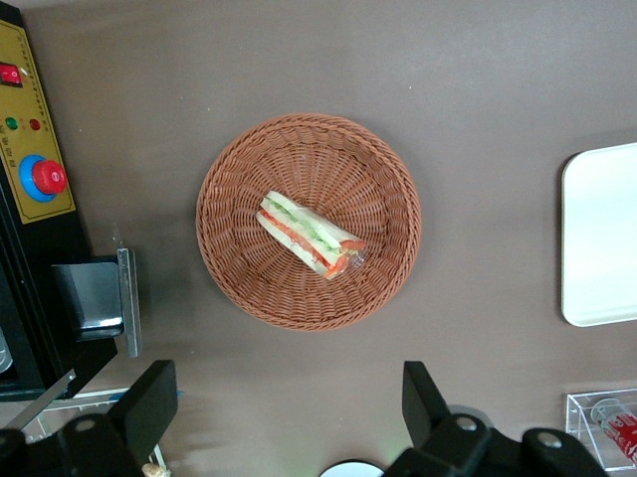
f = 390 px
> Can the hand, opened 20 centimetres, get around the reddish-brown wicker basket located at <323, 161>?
No
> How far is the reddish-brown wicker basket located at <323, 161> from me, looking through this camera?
About 51.8 centimetres
